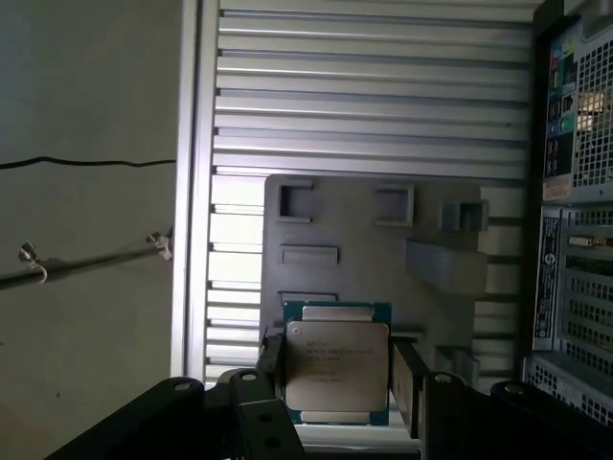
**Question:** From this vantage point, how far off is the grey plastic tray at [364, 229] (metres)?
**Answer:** 0.381 metres

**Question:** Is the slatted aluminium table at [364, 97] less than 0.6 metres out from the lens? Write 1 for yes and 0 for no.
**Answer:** 1

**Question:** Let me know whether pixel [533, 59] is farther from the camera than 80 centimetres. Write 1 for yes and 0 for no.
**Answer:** 0

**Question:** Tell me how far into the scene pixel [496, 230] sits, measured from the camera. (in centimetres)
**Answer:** 38.6 centimetres

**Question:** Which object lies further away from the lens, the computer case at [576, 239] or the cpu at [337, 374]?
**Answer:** the computer case

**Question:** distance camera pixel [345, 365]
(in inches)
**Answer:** 6.2 inches

